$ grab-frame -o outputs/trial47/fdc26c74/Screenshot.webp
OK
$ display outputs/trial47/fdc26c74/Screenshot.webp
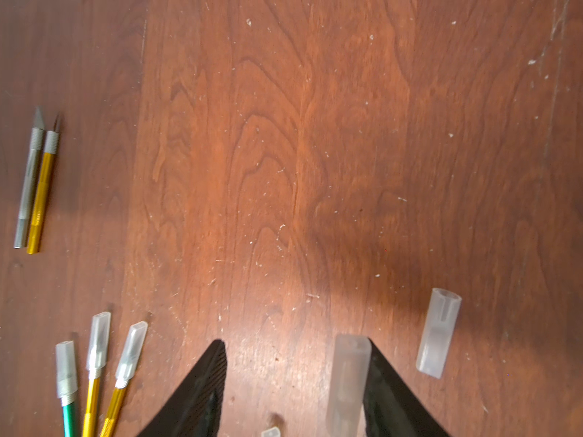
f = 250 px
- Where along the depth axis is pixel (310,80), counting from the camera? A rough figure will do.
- Around 158 mm.
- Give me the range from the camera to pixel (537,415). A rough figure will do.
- I'd say 116 mm.
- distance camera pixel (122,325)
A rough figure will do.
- 203 mm from the camera.
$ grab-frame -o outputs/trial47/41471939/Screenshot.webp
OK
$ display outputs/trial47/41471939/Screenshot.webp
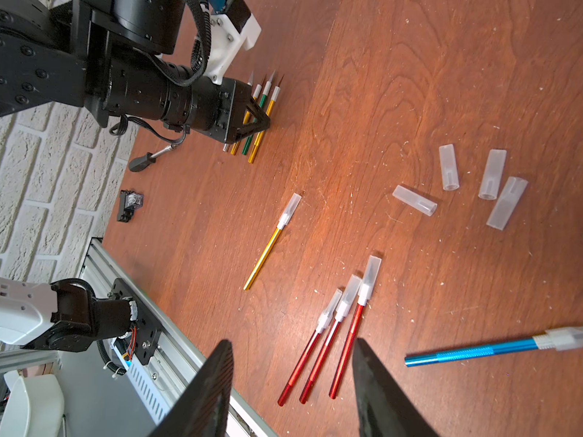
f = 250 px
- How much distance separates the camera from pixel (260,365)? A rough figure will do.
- It's about 309 mm away.
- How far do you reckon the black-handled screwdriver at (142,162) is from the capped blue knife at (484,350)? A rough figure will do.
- Estimated: 639 mm.
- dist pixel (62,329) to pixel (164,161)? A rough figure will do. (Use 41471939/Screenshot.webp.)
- I'd say 319 mm.
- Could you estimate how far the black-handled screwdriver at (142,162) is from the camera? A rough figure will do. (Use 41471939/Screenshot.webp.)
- 550 mm, roughly.
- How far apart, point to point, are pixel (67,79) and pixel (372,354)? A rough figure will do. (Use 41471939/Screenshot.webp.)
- Looks like 272 mm.
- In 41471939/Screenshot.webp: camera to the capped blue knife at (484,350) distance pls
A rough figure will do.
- Around 193 mm.
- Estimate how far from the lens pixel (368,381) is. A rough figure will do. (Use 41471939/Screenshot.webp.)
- 78 mm, roughly.
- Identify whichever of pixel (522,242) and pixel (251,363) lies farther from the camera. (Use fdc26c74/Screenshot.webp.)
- Probably pixel (251,363).
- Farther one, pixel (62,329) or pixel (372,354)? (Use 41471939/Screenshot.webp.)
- It would be pixel (62,329).
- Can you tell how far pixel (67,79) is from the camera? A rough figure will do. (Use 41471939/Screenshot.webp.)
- The camera is 192 mm from pixel (67,79).
